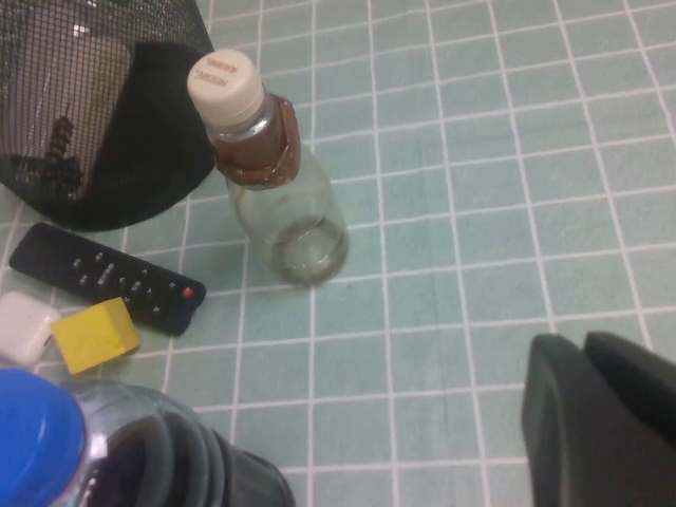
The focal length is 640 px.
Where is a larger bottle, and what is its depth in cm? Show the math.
Location: (282, 198)
Edges: (228, 186), (305, 148)
Apparent size = sqrt((305 - 228)^2 + (186 - 148)^2) = 86 px
Actual size ≈ 4.6 cm
Depth = focal length * actual size / apparent size = 640 * 4.6 / 86 = 34.2 cm
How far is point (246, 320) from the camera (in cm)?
42.7
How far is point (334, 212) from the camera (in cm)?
39.4
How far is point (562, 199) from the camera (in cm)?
41.8
